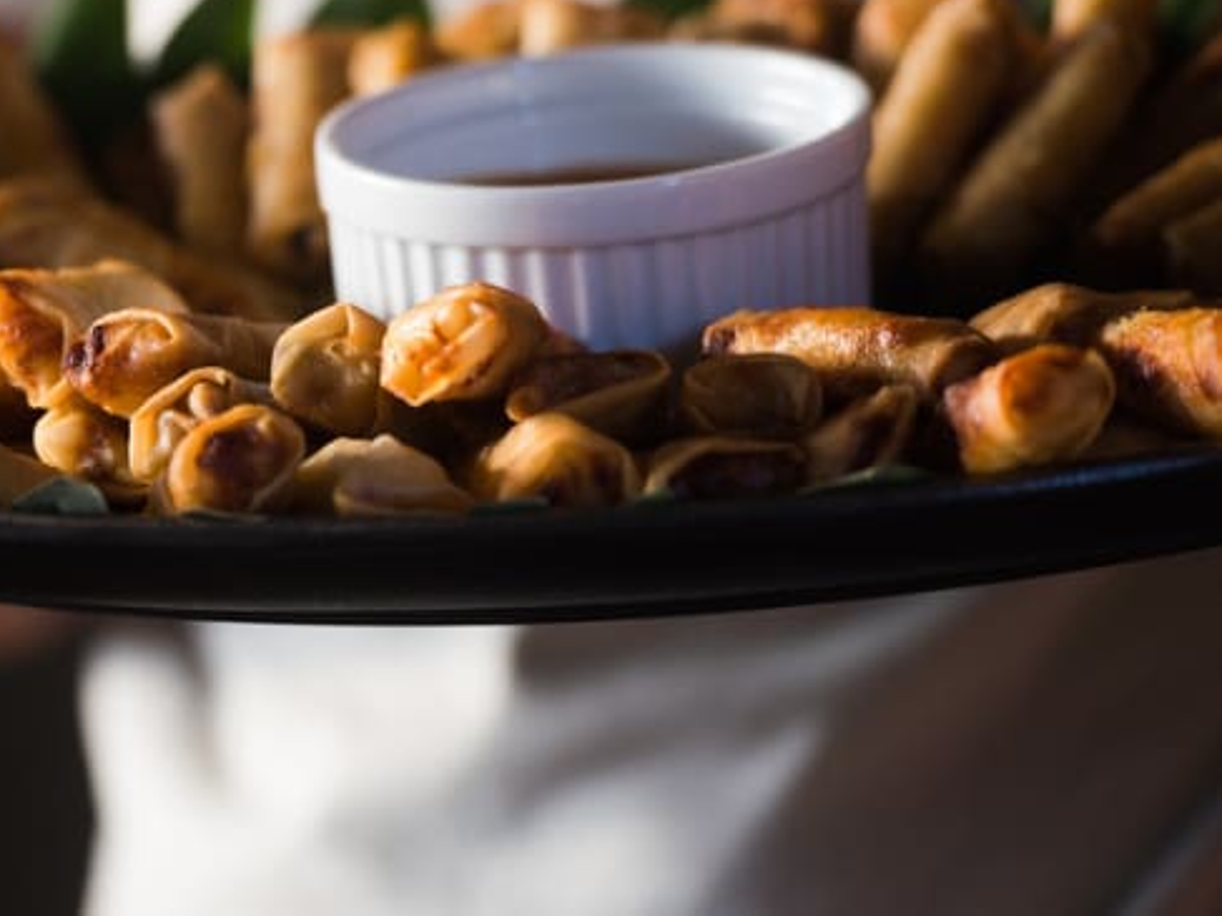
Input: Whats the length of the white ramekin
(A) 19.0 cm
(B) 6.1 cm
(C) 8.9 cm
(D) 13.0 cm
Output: C
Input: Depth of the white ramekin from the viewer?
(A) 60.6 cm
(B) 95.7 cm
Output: A
